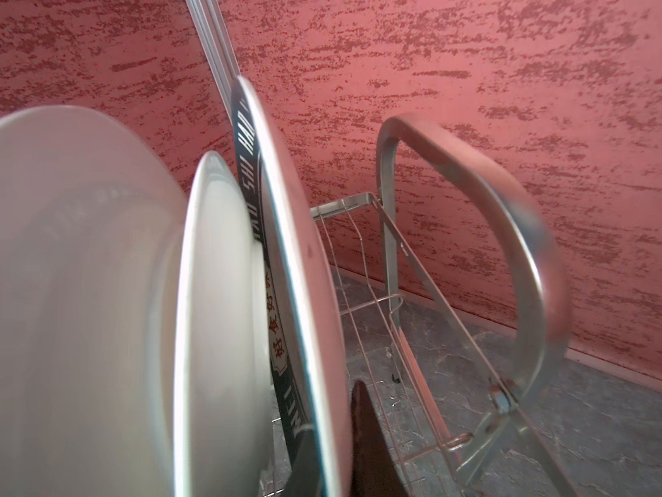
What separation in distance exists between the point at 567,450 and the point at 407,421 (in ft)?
0.664

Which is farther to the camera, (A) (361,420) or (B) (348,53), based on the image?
(B) (348,53)

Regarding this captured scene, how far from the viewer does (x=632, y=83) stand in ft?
0.777

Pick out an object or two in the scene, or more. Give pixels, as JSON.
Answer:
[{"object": "end plate", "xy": [290, 257]}]

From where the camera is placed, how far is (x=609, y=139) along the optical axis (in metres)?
0.268

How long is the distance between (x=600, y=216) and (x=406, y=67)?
11.02 inches

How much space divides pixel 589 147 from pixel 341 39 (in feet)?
1.000

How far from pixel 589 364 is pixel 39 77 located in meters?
0.808

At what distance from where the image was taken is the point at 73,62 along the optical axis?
0.335m

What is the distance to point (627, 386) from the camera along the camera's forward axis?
395 millimetres

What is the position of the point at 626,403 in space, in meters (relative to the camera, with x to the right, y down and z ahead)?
(0.410, 0.201, 0.381)

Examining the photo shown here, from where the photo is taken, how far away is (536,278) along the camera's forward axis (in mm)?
96

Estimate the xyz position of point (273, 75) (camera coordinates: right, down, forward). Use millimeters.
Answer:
(-92, -261, 447)

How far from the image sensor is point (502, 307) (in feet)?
1.583

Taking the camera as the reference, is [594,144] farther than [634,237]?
No

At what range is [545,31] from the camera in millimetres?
247

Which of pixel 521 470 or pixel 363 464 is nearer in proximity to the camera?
pixel 363 464

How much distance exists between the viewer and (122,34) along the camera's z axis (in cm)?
36.5
